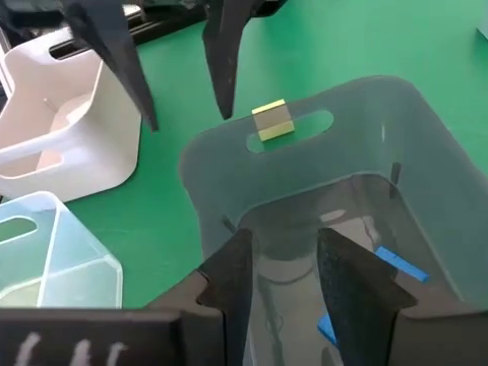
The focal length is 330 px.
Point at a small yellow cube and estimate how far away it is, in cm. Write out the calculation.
Position in the image: (273, 120)
Edge pixels: (256, 126), (289, 114)
Size in pixels = sqrt((289 - 256)^2 + (126 - 114)^2) = 35 px
Real size: about 2.1 cm
Distance from the camera = focal length * real size / size in pixels = 330 * 2.1 / 35 = 19.8 cm
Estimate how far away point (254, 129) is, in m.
0.198
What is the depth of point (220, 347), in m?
0.056
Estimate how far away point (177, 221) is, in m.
0.268
